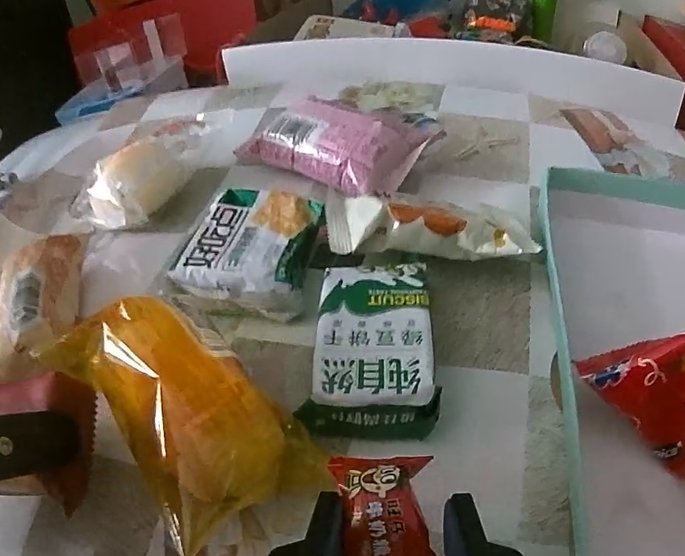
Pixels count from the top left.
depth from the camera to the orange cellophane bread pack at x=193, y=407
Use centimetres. It's 12.5 cm away.
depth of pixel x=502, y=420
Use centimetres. It's 16.2 cm away.
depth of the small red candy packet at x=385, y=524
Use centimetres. It's 10.3 cm away.
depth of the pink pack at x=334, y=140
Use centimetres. It's 25.5 cm away.
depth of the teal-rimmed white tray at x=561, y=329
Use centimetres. It's 15.0 cm away.
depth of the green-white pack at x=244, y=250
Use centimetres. It's 20.7 cm away.
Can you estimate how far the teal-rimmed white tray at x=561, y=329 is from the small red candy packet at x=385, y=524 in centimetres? Just about 9.0 cm.
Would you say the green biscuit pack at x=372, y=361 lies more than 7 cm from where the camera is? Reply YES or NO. YES
